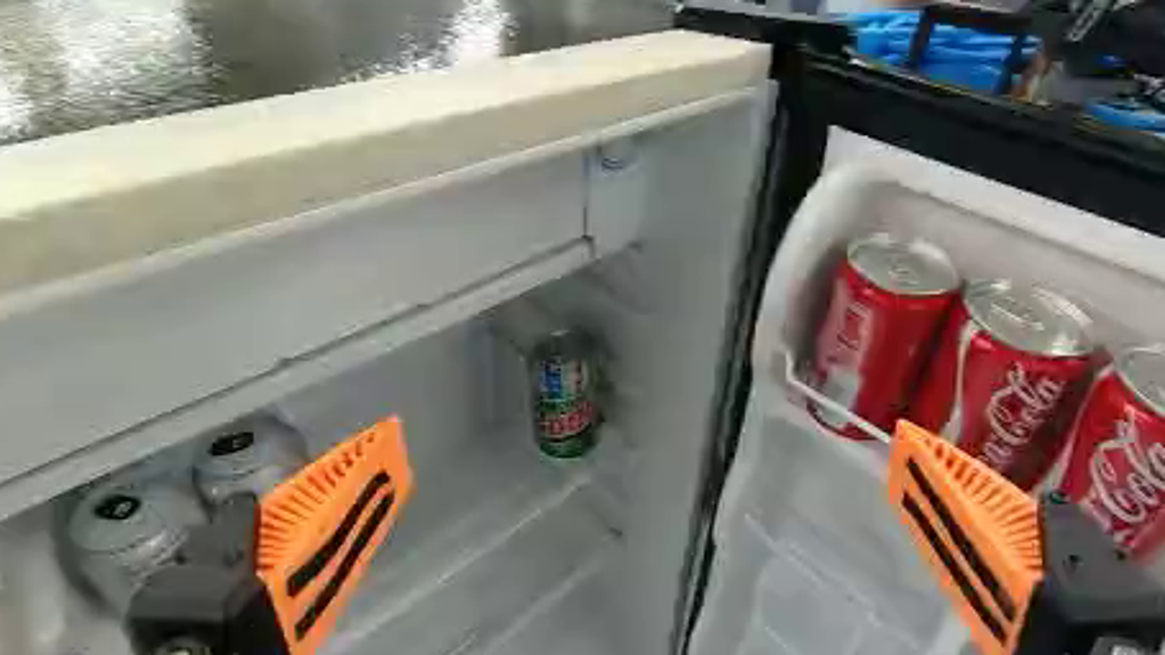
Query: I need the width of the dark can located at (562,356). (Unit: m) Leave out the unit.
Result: 0.057
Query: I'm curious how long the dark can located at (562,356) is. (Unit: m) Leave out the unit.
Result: 0.121
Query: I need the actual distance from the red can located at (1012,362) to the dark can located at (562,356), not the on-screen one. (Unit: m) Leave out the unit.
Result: 0.367
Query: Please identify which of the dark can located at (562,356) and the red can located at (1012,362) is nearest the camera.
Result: red can
